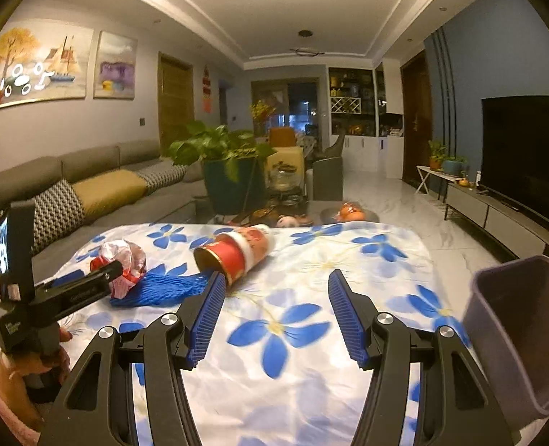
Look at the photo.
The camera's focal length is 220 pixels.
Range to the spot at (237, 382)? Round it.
About 16 centimetres.
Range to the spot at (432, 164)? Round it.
About 209 centimetres.
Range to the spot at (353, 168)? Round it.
About 450 centimetres.
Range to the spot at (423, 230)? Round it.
About 164 centimetres.
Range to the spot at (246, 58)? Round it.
About 383 centimetres.
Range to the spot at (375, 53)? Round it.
About 309 centimetres.
